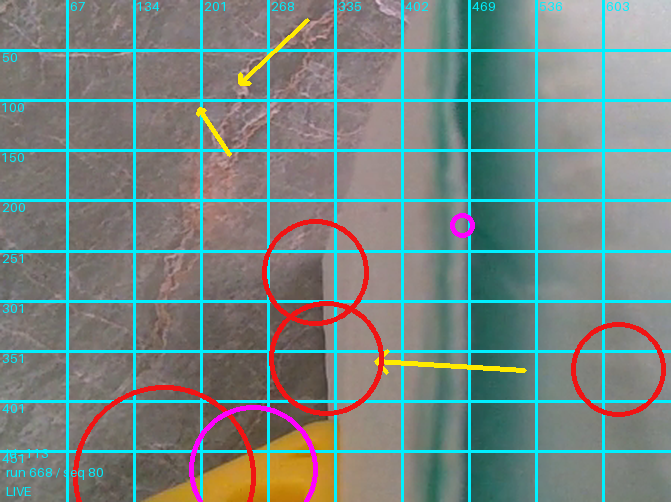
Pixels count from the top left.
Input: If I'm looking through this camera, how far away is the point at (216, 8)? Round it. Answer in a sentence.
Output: The point at (216, 8) sits about 13 cm away.
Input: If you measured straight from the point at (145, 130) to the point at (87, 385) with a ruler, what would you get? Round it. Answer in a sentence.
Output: It's about 5 cm.
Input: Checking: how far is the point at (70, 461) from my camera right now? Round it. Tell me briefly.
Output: About 11 cm.
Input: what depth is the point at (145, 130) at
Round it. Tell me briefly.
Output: About 12 cm from the camera.
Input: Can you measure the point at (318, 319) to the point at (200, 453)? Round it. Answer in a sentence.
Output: I get 3 cm.
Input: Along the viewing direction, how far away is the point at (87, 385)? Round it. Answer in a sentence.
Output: Its depth is about 12 cm.
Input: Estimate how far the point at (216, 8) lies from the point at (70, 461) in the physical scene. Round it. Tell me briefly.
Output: About 10 cm, straight-line.
